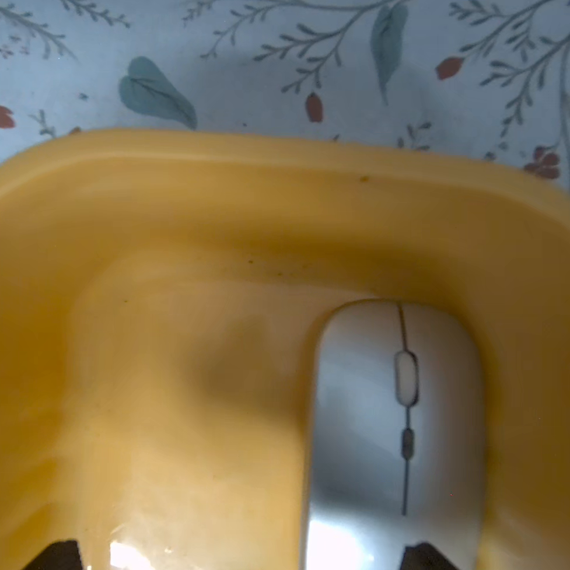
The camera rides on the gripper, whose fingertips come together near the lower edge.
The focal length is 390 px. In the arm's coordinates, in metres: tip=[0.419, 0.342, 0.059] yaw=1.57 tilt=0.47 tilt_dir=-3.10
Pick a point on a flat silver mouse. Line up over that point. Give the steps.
Flat silver mouse: pixel (391, 458)
Going straight down, the gripper lands at: (249, 490)
Offset right in the picture ~ 0.042 m
Offset up in the picture ~ 0.018 m
Picture right, in the arm's axes = (cos(yaw), sin(yaw)) = (cos(1.57), sin(1.57)) = (0.001, 1.000)
Picture up, in the arm's axes = (-sin(yaw), cos(yaw)) = (-1.000, 0.001)
Move = offset right * picture right + offset up * picture up = 0.042 * (0.001, 1.000) + 0.018 * (-1.000, 0.001) = (-0.018, 0.042) m
Goal = tip + move = (0.419, 0.342) + (-0.018, 0.042) = (0.401, 0.384) m
Distance to move = sqrt((-0.018)**2 + 0.042**2) = 0.046 m
Lined up before the move (within 0.02 m)? 0.046 >= 0.02, so no
